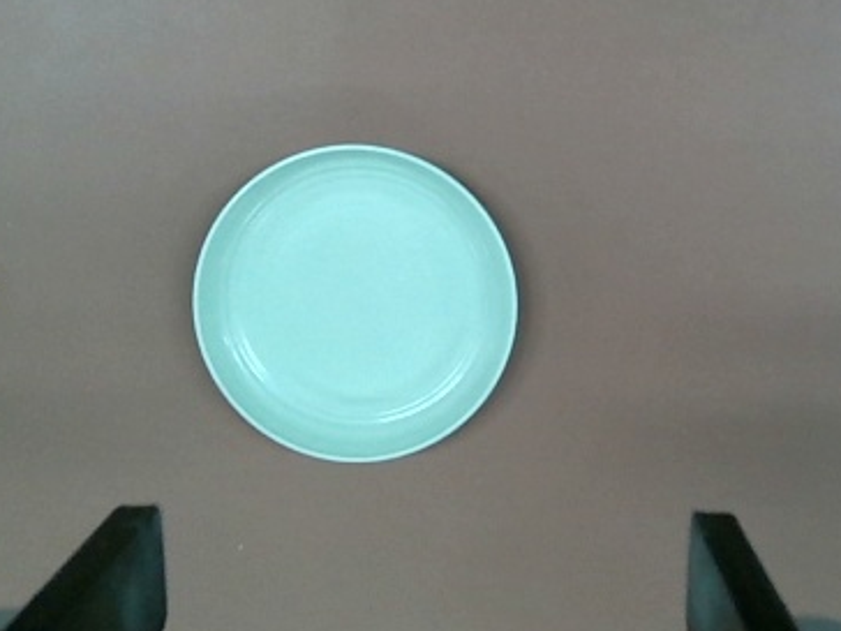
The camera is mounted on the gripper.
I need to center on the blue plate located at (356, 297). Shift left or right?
Left

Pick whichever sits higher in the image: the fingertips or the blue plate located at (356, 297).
The blue plate located at (356, 297)

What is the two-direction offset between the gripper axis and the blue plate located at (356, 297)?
7.2 cm left, 4.4 cm down

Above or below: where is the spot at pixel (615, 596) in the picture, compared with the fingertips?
Below

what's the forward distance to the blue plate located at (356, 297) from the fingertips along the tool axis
40.4 cm

